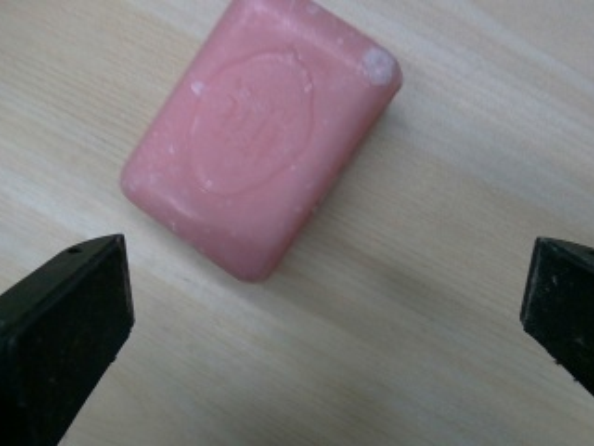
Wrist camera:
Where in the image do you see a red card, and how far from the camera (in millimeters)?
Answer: not in frame
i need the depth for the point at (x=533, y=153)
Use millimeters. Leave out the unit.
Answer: 132
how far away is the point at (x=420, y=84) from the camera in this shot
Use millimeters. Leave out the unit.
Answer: 134
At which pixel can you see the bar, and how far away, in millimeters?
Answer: (x=262, y=140), 108 millimeters
